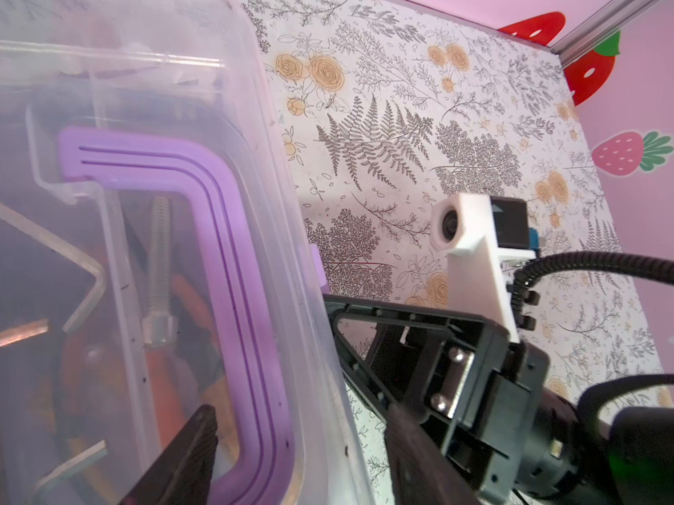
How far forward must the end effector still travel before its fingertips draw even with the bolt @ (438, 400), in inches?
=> 1.0 in
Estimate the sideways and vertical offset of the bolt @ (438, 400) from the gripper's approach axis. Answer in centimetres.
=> right by 6.0 cm; down by 2.4 cm
